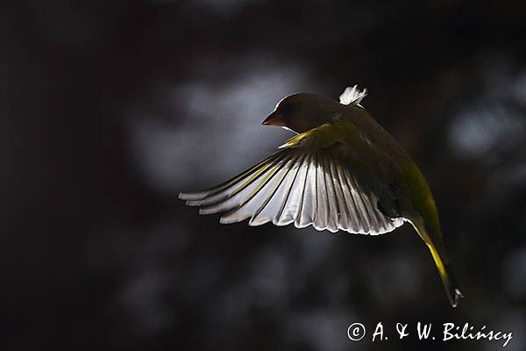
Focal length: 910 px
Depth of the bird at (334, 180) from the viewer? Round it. ~16in.
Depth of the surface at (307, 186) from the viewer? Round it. ~16in.
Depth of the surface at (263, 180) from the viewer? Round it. ~16in.
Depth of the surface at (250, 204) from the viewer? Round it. ~15in.
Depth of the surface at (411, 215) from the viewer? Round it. ~16in.
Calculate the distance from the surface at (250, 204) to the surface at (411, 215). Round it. ~3in.
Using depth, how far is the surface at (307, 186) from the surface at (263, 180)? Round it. ~1in.
